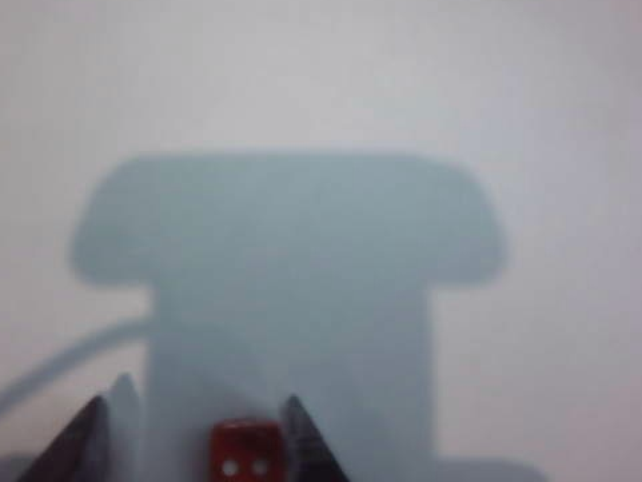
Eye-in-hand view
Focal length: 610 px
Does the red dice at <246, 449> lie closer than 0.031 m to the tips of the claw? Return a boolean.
True

